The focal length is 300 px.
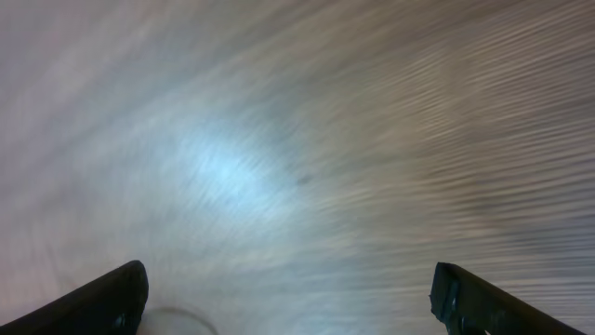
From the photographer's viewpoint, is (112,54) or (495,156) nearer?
(495,156)

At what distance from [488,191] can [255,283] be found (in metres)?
0.161

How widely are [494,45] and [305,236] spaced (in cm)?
14.9

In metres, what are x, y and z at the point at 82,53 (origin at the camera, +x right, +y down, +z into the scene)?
(-0.205, -0.109, 0.288)

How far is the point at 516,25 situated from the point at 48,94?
0.408 m

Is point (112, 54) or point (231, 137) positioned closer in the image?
point (231, 137)

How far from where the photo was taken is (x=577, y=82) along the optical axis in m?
0.134

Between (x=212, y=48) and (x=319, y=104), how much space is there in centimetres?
9.5

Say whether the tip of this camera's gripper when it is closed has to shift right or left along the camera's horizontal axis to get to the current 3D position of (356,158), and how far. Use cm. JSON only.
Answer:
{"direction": "right", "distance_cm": 3.7}

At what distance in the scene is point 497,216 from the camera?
151 millimetres

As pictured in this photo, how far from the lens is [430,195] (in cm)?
16.4

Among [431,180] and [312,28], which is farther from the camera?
[312,28]

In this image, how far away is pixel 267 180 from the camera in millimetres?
209

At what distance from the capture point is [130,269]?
0.086 meters

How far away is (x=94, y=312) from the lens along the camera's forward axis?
2.76 inches

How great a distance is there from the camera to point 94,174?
0.966ft

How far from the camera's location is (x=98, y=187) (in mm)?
293

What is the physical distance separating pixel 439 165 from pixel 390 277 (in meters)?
0.071

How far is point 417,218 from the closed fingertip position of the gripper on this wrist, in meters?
0.100

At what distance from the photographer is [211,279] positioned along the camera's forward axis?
23.8 centimetres

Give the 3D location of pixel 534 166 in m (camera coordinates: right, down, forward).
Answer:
(0.115, 0.000, 0.143)

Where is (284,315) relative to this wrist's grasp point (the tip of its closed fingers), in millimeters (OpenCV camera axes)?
(-7, 70, 116)

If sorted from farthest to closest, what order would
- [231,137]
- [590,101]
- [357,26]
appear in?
[231,137] → [357,26] → [590,101]

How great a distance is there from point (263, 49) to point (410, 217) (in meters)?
0.141

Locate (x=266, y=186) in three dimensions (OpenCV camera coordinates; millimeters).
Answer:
(-20, 14, 209)

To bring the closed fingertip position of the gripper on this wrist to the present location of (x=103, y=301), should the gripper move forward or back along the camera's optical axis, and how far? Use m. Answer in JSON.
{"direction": "back", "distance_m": 0.021}

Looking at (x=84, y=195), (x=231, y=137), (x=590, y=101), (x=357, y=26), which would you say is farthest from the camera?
(x=84, y=195)
